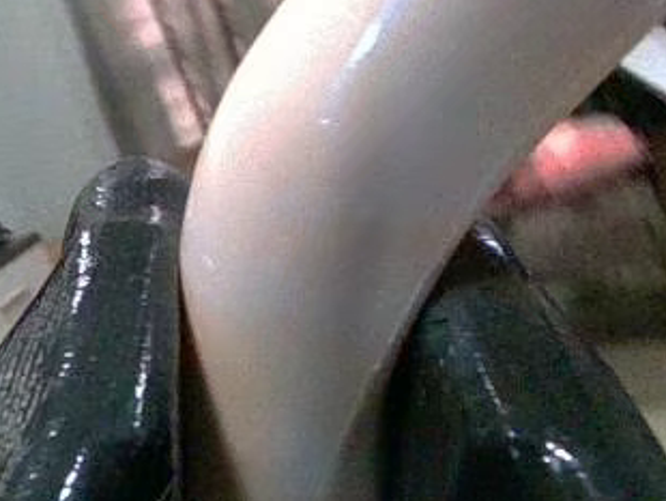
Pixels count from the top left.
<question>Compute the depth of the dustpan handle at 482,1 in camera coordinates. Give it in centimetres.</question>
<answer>Approximately 6.1 centimetres.</answer>
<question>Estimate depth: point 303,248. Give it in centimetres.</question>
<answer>Around 6.5 centimetres.</answer>
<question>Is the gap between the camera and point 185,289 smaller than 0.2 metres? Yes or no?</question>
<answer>Yes.</answer>
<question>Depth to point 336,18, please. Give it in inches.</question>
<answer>2.5 inches.</answer>
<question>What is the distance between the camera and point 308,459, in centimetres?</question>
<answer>I'd estimate 7.1 centimetres.</answer>
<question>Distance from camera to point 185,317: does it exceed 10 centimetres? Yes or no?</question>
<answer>No.</answer>
